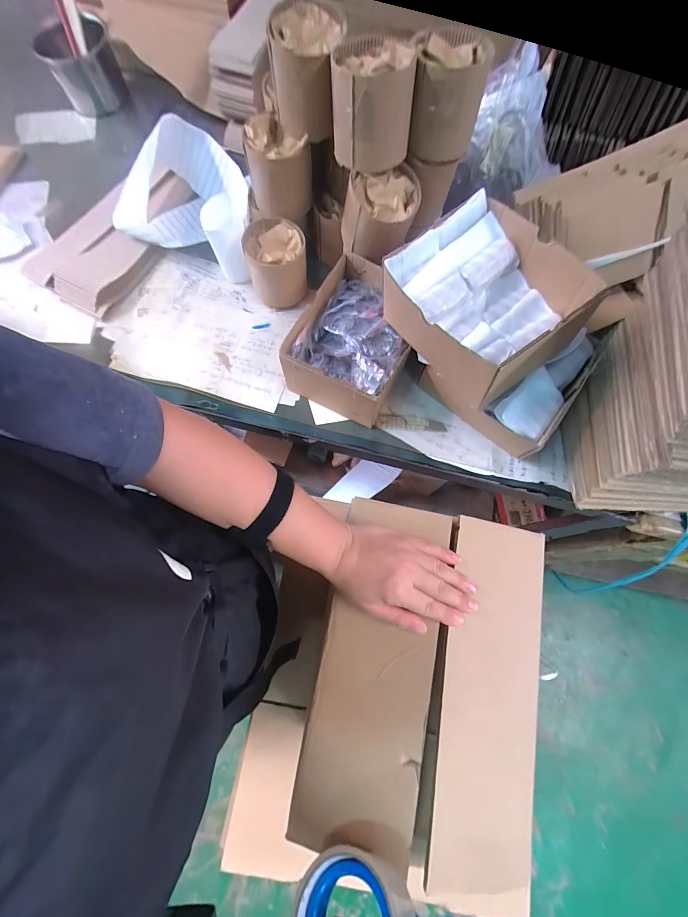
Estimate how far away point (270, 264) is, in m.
0.52
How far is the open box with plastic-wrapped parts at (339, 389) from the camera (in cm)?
52.0
